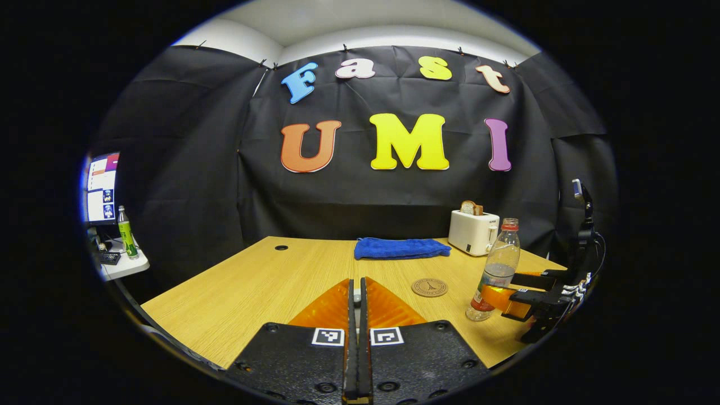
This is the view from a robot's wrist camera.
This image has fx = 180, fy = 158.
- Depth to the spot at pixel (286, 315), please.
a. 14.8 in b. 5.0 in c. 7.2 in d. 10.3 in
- d
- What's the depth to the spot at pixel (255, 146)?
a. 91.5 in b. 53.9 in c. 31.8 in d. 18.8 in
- c
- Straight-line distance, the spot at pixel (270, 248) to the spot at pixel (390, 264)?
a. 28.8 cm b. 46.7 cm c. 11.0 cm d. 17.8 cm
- b
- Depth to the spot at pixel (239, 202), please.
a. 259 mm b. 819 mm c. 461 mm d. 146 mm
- b
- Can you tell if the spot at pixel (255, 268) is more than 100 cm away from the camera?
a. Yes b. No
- b
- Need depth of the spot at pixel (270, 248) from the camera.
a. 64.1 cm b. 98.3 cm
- a
